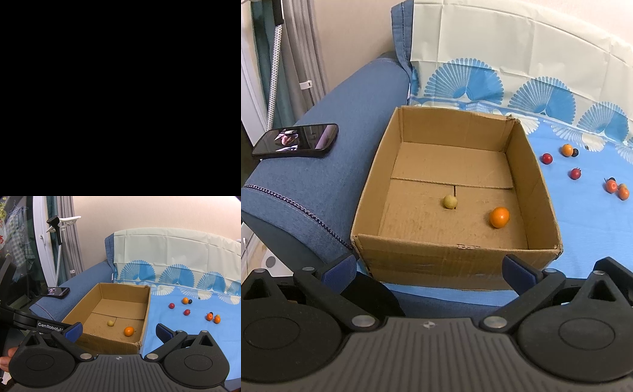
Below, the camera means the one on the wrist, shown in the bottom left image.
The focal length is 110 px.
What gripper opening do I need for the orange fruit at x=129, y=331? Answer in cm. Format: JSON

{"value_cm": 4.0}

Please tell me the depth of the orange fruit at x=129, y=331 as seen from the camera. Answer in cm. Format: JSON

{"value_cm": 40.8}

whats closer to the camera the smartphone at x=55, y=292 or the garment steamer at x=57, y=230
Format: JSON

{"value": "smartphone"}

